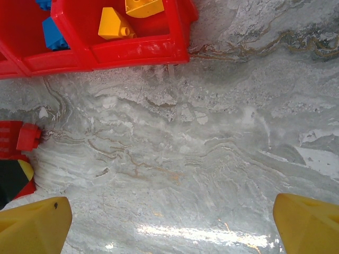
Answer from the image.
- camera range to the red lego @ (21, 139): 30.1 cm
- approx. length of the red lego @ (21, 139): 4.3 cm
